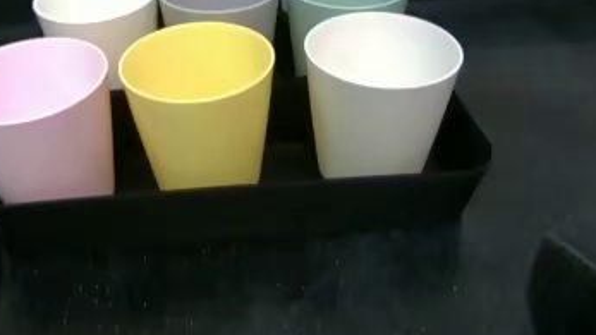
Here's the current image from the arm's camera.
Looking from the camera, where would a wedge on the pink cup @ x=26, y=95 stop it from drifting sideways into the white cup @ x=383, y=57, right or left?
Answer: right
Which way does the white cup @ x=383, y=57 slide in the picture if it's pulled away from the pink cup @ x=26, y=95, right or left?
Answer: right
